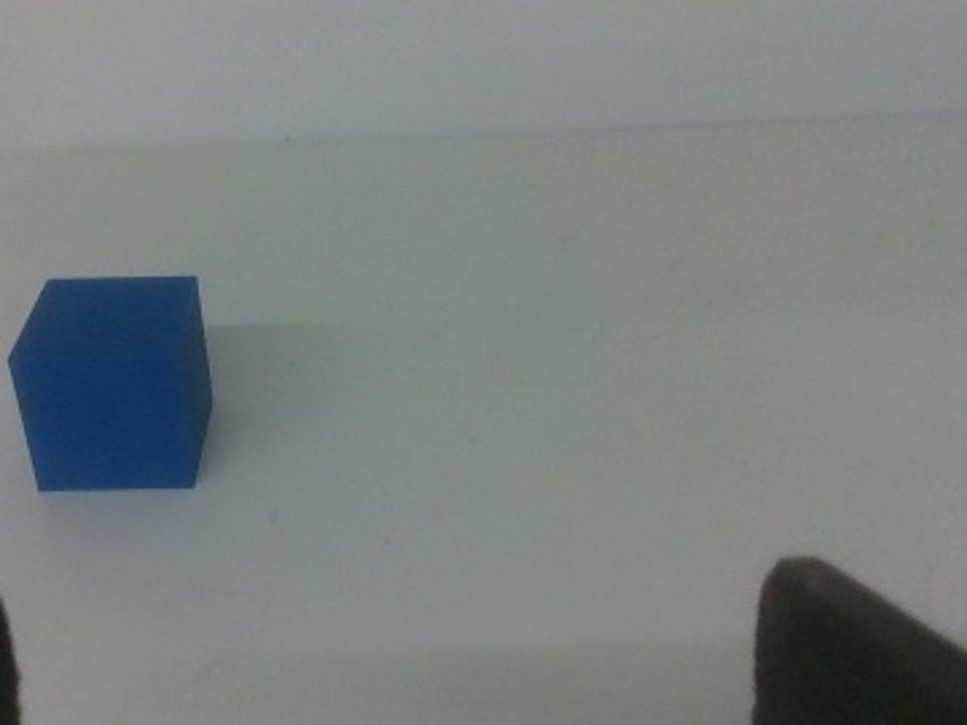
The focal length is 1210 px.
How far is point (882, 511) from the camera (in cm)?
36.6
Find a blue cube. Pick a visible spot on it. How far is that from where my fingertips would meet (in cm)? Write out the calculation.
Where the fingertips would meet: pixel (397, 669), depth ≈ 11.9 cm
Blue cube: pixel (108, 353), depth ≈ 36.3 cm
Forward = object depth - fingertip depth = 36.3 - 11.9 = 24.4 cm
Right of the fingertips ≈ -7.8 cm
Down from the fingertips ≈ -3.1 cm
Total distance = √(forward² + right² + down²) = √(24.4² + (-7.8)² + (-3.1)²) = 25.8 cm
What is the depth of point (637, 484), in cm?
38.3
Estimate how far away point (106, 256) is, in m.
0.539
